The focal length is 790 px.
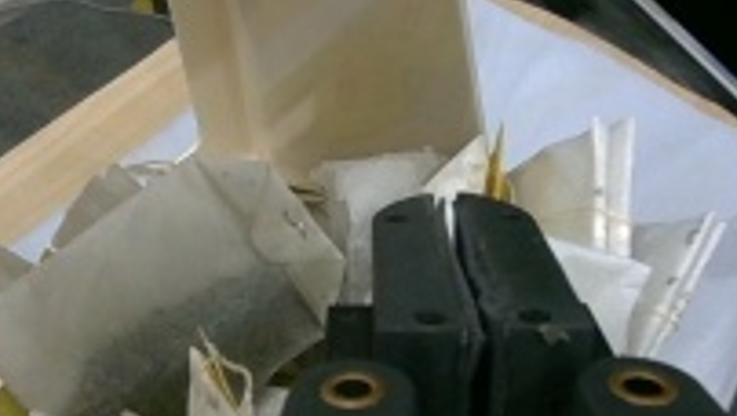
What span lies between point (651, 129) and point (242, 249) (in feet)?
0.242

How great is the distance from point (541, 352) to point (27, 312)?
91mm

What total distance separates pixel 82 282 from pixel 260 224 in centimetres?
3.1

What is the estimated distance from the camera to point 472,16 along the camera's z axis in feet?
0.494

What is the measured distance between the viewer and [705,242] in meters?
0.128

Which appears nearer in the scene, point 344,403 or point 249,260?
point 344,403

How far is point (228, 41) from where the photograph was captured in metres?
0.196

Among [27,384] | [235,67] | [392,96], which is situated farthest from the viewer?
[235,67]

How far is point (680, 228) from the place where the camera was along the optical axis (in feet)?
0.435

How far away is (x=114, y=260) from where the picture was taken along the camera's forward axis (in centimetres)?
13.5

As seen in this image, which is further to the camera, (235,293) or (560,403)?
(235,293)

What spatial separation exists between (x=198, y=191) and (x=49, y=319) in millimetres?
32

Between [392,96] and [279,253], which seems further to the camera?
[392,96]

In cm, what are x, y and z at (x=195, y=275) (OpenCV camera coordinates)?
(-3.0, 1.2, 13.8)

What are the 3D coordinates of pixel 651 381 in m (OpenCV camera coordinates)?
(0.026, 0.016, 0.072)

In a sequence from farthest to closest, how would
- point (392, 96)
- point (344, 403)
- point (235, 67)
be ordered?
point (235, 67), point (392, 96), point (344, 403)

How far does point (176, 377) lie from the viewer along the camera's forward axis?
0.140m

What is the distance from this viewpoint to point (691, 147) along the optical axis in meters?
0.132

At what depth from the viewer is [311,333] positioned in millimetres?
137

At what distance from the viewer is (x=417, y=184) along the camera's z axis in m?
0.143

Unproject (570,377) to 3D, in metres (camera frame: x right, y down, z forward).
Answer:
(0.020, 0.017, 0.079)
